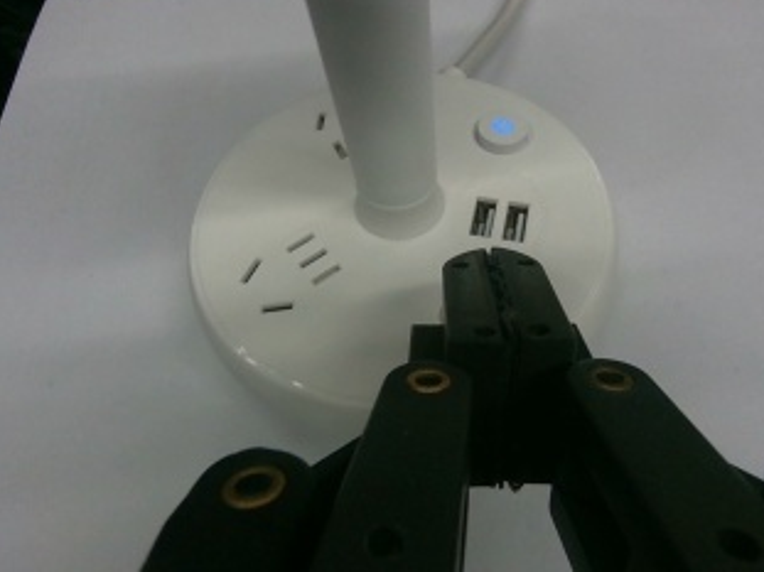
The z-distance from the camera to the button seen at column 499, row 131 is 16 centimetres.
